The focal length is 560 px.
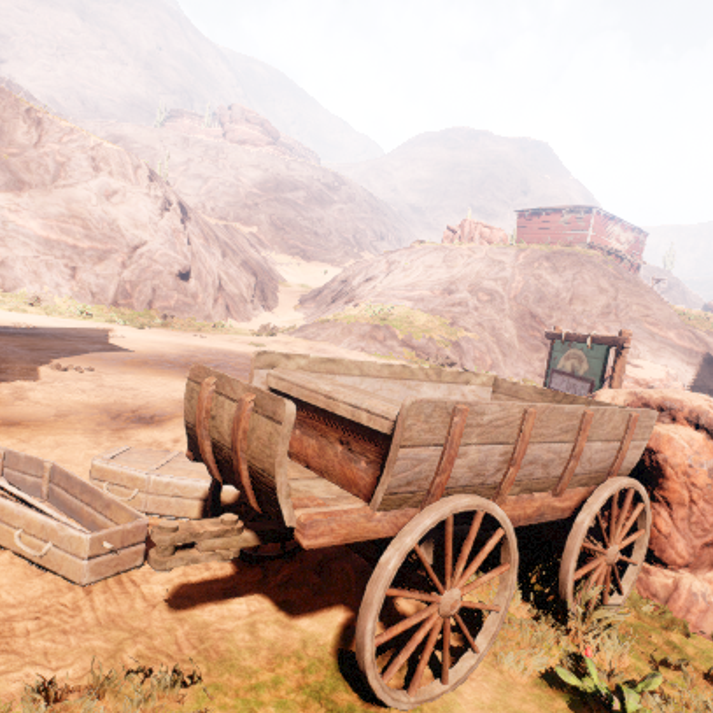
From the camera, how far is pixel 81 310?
23.8 meters

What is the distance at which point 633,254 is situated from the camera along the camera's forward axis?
5268 centimetres

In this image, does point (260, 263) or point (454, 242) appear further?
point (260, 263)

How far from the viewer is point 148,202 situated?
33.0 m

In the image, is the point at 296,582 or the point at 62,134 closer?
the point at 296,582

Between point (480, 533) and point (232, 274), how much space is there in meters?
33.0

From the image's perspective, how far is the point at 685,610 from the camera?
4.26m

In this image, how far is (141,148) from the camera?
65398 mm

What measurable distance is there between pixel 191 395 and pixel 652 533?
12.7 feet

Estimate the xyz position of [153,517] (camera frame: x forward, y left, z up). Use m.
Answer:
(4.81, 1.72, -1.37)

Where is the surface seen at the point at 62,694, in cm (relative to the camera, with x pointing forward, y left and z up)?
(263, 136, -157)

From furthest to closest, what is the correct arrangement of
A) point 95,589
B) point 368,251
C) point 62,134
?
1. point 368,251
2. point 62,134
3. point 95,589

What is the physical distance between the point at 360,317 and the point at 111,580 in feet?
81.2

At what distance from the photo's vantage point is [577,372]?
881 cm

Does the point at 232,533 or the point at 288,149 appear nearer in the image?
the point at 232,533

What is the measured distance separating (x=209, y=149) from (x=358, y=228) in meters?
19.6

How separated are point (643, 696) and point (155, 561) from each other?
9.56ft

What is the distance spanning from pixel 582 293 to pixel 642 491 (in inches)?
1174

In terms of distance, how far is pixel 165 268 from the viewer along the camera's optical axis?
31.5m

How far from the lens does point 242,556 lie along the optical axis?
420cm

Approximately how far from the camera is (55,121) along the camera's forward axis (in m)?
34.3

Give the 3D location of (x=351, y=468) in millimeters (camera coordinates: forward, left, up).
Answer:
(3238, 25, -649)

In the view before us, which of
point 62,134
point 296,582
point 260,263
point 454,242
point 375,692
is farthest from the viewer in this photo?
point 260,263
